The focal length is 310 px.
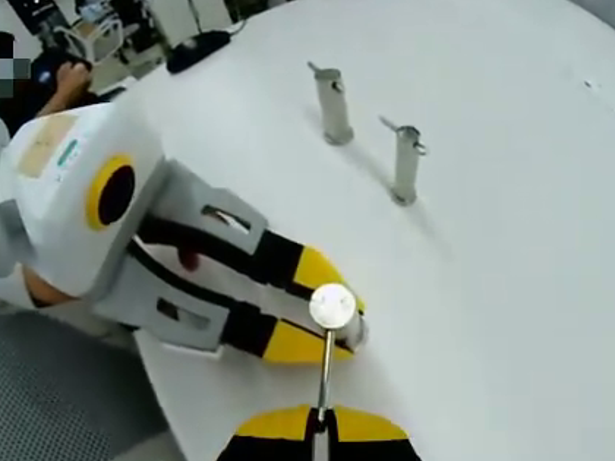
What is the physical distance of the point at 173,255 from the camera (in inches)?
8.96

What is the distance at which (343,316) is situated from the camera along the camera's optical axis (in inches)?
4.62

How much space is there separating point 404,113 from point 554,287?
0.188 meters

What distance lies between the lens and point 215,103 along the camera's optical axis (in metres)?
0.325

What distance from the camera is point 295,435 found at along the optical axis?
0.245 feet

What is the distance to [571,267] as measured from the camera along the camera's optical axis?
159 millimetres

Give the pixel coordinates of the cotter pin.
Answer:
(325, 370)

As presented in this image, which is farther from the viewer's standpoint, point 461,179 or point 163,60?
point 163,60

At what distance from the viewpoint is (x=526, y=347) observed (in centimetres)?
14.4

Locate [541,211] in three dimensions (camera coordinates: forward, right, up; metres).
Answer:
(0.184, 0.174, 0.021)

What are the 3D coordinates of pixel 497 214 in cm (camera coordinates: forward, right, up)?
(19.1, 13.4, 1.5)

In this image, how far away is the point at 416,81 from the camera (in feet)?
0.912

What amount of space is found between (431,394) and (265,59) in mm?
396

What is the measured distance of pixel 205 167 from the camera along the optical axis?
27.1 cm

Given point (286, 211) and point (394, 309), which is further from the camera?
point (286, 211)

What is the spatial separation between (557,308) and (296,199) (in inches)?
7.93

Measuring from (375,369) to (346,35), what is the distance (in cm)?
39.2

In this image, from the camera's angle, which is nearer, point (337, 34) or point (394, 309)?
point (394, 309)
